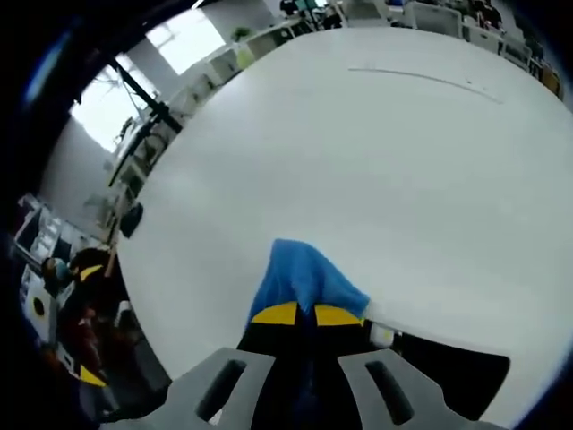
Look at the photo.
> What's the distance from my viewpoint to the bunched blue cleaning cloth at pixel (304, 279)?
4.2 in, roughly.
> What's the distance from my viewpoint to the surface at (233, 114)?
13.5 in, roughly.
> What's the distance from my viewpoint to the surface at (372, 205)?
5.9 in, roughly.
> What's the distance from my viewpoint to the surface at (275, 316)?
3.4 in, roughly.
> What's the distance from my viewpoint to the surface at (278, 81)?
13.6 in, roughly.
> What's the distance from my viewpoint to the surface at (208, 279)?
7.1 in, roughly.
